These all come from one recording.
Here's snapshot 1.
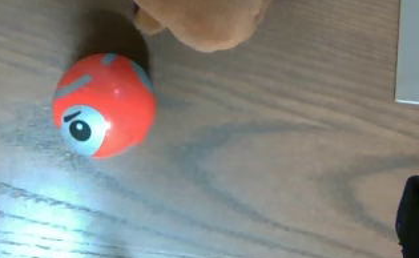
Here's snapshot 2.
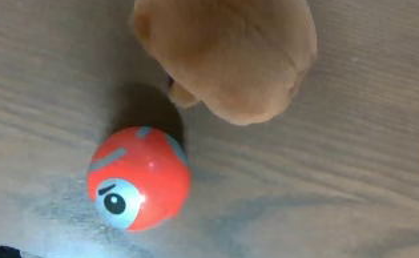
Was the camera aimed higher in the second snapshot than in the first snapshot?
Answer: yes
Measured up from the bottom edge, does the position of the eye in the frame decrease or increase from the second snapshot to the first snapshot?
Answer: increase
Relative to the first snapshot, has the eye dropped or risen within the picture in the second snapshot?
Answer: dropped
